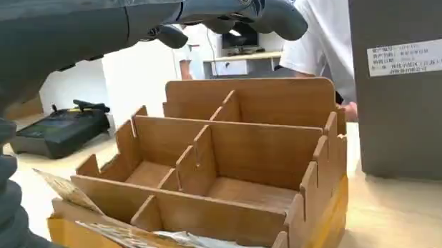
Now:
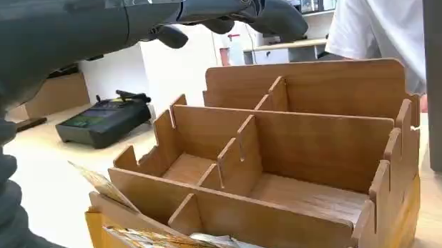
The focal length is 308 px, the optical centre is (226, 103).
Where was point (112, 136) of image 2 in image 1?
[69, 146]
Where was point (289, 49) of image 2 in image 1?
[247, 61]
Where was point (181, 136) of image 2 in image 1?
[142, 144]
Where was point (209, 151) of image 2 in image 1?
[167, 158]
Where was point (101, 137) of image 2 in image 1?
[57, 147]
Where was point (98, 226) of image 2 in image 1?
[60, 232]
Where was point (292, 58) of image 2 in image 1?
[250, 69]
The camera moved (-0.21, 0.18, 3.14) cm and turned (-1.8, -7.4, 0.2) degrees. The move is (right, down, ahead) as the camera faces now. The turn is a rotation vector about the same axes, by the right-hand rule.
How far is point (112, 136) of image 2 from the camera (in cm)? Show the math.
Same point in image 1: (69, 146)
Lens distortion: small
Corrected for the turn = (69, 146) rotated by (1.8, 7.4, -0.2) degrees = (117, 135)
Shift in x = 117 - 112 = 5 px, too small to triangulate
Depth ~ 64.8 cm
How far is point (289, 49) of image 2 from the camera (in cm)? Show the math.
Same point in image 1: (247, 61)
Lens distortion: small
Corrected for the turn = (247, 61) rotated by (1.8, 7.4, -0.2) degrees = (288, 50)
Shift in x = 288 - 289 = -1 px, too small to triangulate
Depth ~ 279.4 cm
